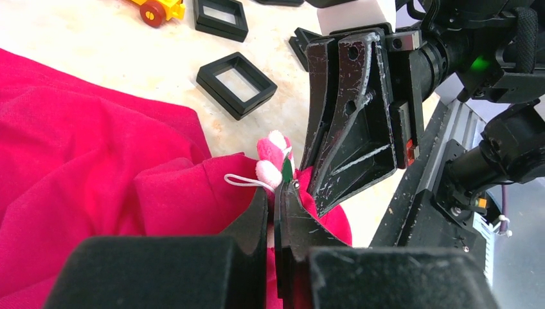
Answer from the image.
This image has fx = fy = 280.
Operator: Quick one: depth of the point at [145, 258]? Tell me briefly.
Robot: It's roughly 3.3 cm from the lens.
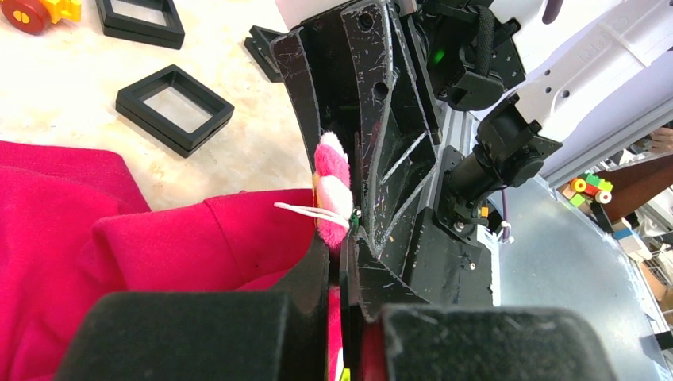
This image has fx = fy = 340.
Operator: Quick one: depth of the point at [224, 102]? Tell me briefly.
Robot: It's roughly 32.3 cm from the lens.
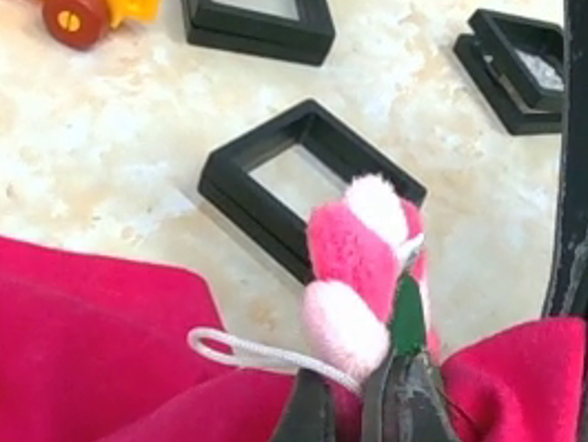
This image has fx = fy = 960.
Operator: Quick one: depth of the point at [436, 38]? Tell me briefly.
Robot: It's roughly 53.4 cm from the lens.
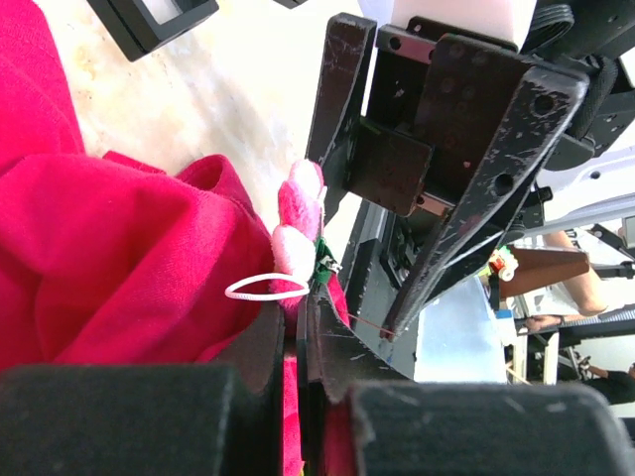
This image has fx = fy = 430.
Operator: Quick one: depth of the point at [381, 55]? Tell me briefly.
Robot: It's roughly 20.8 cm from the lens.
